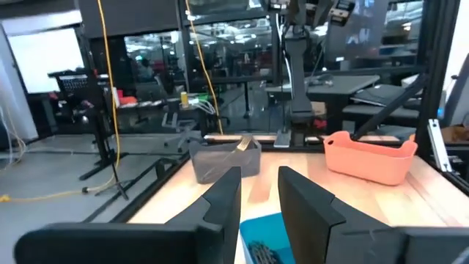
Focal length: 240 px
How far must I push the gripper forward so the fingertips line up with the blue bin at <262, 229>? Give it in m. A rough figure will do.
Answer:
0.22 m.
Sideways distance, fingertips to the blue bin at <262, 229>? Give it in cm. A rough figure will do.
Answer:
Right 3 cm.
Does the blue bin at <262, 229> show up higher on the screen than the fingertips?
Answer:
No.
